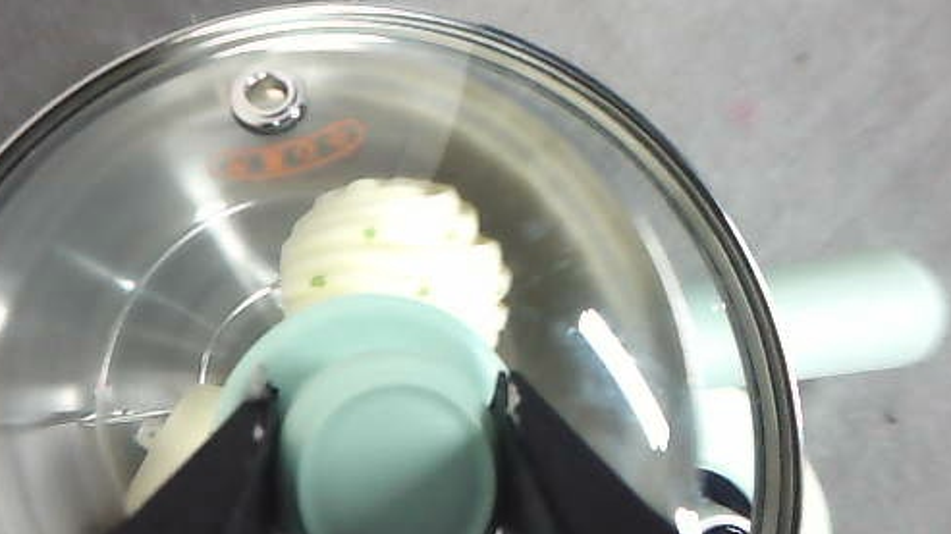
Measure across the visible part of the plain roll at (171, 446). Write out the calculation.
True span ≈ 3.2 cm
Edges: (125, 504), (219, 387)
Span in the image = sqrt((219 - 125)^2 + (504 - 387)^2) = 150 px
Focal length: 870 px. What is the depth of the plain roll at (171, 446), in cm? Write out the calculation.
Depth = focal length * true span / span in the image = 870 * 3.2 / 150 = 18.6 cm
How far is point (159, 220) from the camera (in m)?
0.19
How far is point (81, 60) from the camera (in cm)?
31.8
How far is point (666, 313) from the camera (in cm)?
18.2
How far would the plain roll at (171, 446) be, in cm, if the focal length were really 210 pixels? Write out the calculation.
Depth = focal length * true span / span in the image = 210 * 3.2 / 150 = 4.5 cm
